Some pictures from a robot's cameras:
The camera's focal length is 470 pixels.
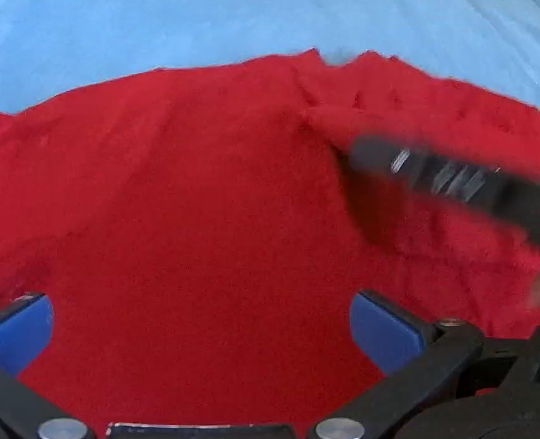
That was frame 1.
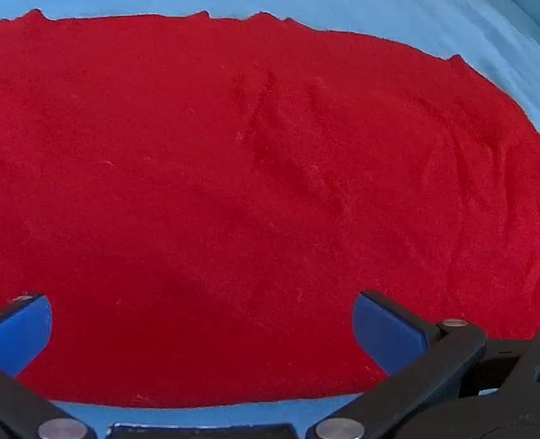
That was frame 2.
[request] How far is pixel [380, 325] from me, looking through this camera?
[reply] roughly 12.6 centimetres
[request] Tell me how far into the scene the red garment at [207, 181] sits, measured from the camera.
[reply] roughly 23.8 centimetres
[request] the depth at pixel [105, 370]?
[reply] roughly 16.3 centimetres
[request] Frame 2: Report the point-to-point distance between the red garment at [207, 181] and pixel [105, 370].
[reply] roughly 11.1 centimetres
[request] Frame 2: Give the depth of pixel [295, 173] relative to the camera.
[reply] roughly 25.8 centimetres
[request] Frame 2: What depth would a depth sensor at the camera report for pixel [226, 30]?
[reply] roughly 34.5 centimetres
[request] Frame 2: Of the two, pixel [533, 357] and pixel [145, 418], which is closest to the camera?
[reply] pixel [533, 357]
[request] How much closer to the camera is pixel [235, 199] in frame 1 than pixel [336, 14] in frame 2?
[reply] 16.8 centimetres
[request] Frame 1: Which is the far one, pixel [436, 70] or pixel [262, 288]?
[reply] pixel [436, 70]
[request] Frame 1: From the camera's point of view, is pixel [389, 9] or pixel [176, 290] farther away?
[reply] pixel [389, 9]
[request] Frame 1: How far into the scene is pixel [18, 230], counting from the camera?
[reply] roughly 21.1 centimetres
